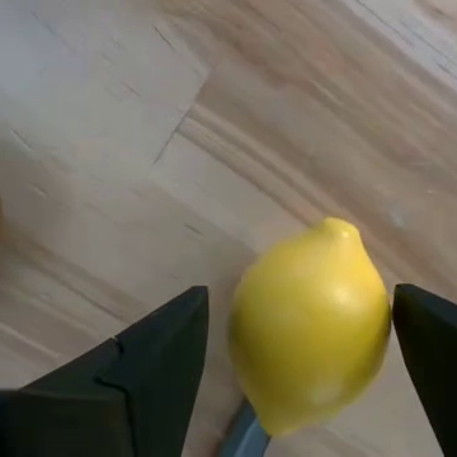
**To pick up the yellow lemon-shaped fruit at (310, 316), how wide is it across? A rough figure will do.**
Just about 43 millimeters.

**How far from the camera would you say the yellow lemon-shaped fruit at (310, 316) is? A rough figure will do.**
About 94 millimeters from the camera.

